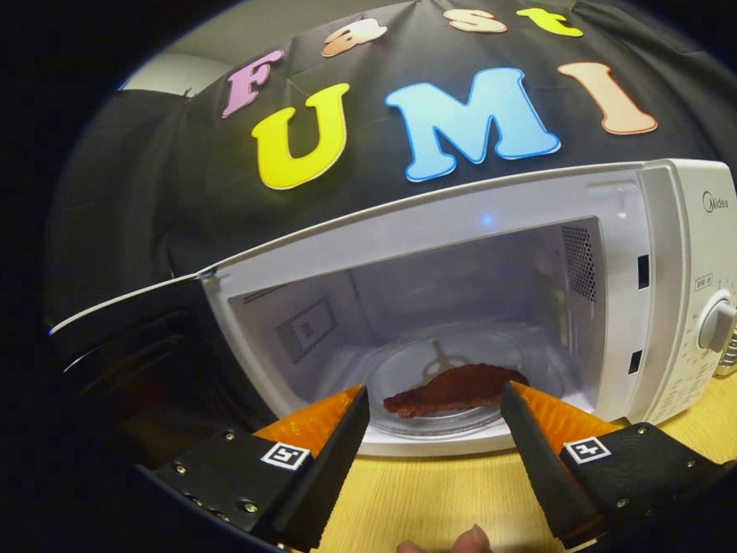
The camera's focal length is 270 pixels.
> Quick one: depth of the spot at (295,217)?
It's roughly 60.2 centimeters from the lens.
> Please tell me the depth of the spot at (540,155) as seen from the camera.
The camera is 38.7 centimeters from the spot at (540,155).
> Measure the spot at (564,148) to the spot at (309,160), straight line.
55.8 centimeters or so.
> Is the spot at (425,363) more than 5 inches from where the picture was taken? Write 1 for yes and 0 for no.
1
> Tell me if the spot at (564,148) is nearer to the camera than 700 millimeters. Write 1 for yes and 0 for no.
1
